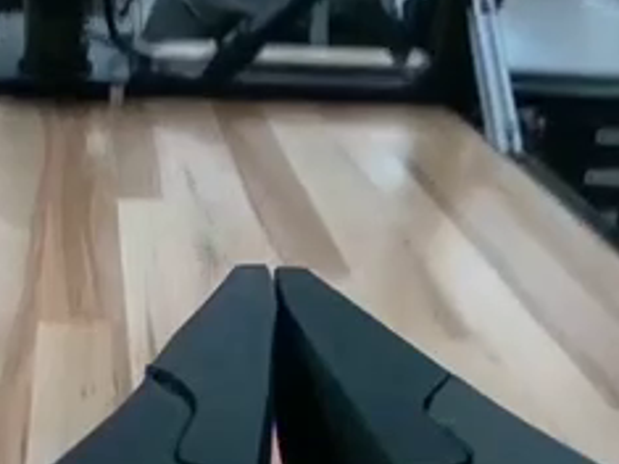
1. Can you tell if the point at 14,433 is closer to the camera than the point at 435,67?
yep
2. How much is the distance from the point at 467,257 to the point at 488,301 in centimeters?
Looks like 5.2 centimetres.
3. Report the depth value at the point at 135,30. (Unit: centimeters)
Its depth is about 76.0 centimetres.
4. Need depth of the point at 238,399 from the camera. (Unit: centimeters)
Depth: 7.0 centimetres.
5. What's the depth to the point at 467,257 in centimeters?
That's 55.9 centimetres.
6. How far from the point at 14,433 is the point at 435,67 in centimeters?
Estimated: 57.2 centimetres.
